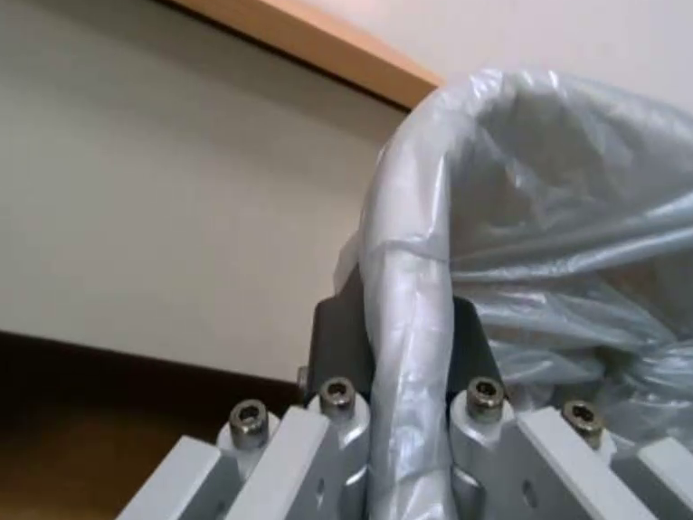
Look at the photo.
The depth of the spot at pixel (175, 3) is 7.0 in.
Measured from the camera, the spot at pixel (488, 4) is 22.0 in away.
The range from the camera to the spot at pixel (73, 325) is 8.8 in.
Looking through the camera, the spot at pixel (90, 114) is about 7.6 in away.
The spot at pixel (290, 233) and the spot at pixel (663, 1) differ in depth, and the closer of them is the spot at pixel (290, 233).
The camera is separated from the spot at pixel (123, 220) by 8.3 in.
